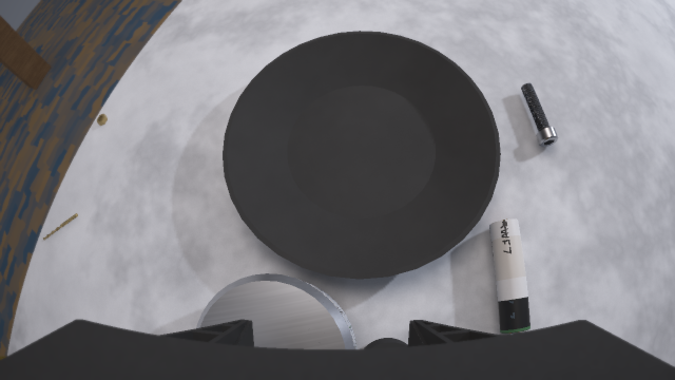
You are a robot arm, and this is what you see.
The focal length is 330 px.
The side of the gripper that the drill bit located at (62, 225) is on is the left.
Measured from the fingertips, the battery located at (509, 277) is 10.9 centimeters away.
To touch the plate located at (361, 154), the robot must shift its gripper 1.9 centimeters right, 7.6 centimeters up and 9.4 centimeters forward.
